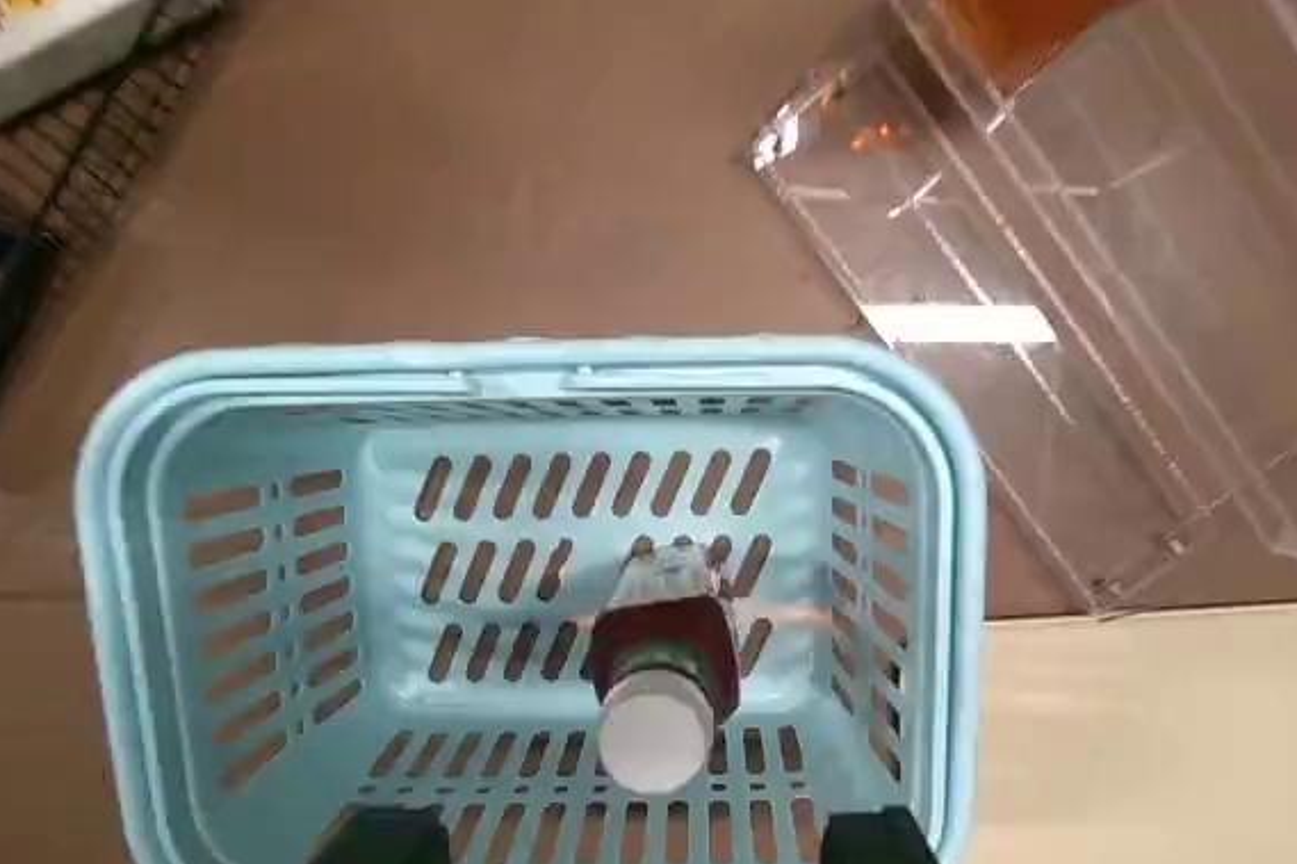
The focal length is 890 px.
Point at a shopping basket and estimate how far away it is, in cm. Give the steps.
Position in the image: (527, 359)
Opposite edges: (97, 659), (981, 642)
Size in the image = √((981 − 97)² + (659 − 642)²) = 884 px
True size ≈ 32.2 cm
Distance = focal length × true size / size in the image = 890 × 32.2 / 884 = 32.4 cm
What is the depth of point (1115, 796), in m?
0.513
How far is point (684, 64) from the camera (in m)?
0.447
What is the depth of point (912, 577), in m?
0.337
